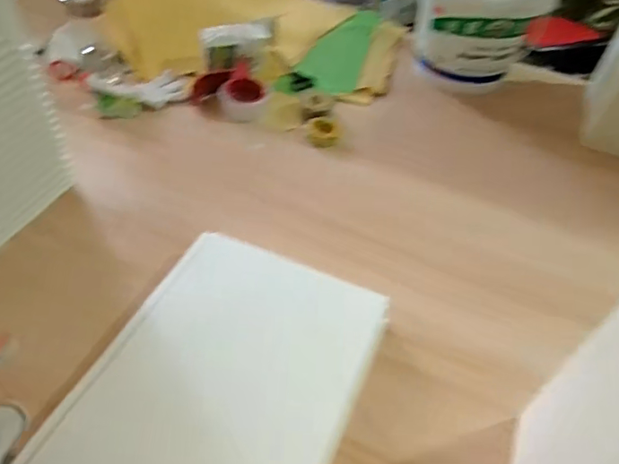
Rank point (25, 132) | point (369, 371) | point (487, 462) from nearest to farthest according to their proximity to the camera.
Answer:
point (487, 462), point (369, 371), point (25, 132)

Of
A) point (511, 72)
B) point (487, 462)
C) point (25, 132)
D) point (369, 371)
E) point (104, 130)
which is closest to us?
point (487, 462)

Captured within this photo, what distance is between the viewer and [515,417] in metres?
0.609

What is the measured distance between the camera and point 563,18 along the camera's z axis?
2.020m

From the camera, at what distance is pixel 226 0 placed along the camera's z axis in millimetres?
1189

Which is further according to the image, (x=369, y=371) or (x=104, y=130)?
(x=104, y=130)

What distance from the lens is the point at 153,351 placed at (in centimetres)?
58.6

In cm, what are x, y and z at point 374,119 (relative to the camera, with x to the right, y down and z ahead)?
(13.3, -23.0, 103.3)

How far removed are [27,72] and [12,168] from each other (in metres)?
0.136

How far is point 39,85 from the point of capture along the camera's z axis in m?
0.720

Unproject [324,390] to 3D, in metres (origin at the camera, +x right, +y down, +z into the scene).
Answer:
(0.017, 0.180, 0.573)

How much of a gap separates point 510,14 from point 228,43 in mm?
541

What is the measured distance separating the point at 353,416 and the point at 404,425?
0.201 feet

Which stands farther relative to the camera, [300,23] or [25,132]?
[300,23]

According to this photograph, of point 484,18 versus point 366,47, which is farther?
point 366,47

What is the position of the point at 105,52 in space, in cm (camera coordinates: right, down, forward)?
(-40.1, -35.4, 99.5)

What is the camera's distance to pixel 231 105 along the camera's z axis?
38.71 inches

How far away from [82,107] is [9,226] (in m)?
0.327

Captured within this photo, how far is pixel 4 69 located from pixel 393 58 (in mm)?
777

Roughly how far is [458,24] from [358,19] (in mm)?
349

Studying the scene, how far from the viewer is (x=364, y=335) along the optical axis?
1.974 feet

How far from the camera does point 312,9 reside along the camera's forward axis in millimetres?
1242

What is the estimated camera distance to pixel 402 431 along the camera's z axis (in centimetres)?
59.5
